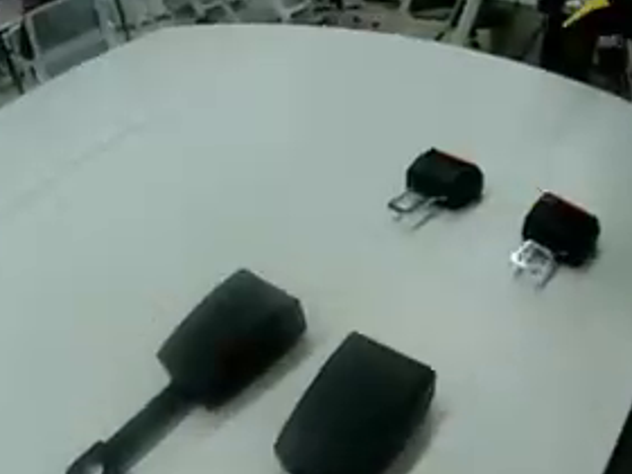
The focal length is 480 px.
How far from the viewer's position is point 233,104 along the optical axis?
22.41 inches

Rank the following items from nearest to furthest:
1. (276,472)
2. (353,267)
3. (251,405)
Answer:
1. (276,472)
2. (251,405)
3. (353,267)

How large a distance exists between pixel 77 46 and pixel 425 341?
241.3 cm

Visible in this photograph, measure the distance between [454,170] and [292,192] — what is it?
0.13 meters

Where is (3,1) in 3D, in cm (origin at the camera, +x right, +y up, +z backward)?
(-178.8, 161.0, -224.1)

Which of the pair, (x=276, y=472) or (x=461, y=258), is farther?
(x=461, y=258)

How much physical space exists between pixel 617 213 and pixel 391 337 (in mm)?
267

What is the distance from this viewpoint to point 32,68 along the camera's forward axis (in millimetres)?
1929

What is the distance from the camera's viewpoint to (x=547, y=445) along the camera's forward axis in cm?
20.8

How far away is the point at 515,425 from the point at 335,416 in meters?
0.10

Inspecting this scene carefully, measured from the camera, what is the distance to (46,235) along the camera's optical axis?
1.253 feet

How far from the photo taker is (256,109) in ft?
1.81

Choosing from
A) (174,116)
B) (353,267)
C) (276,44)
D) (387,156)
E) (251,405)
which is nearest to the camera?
(251,405)

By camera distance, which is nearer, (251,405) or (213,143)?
(251,405)

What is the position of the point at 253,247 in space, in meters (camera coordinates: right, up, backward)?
(-0.044, -0.007, -0.341)

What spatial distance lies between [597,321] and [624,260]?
0.277 feet

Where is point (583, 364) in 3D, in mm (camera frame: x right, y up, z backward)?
(162, -65, -248)

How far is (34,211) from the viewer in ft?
1.38

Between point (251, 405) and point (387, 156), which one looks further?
point (387, 156)

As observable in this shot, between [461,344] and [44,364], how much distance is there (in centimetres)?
25.8

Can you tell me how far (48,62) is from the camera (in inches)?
77.16

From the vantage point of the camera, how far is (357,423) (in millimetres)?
199

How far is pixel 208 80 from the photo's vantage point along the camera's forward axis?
0.66 metres
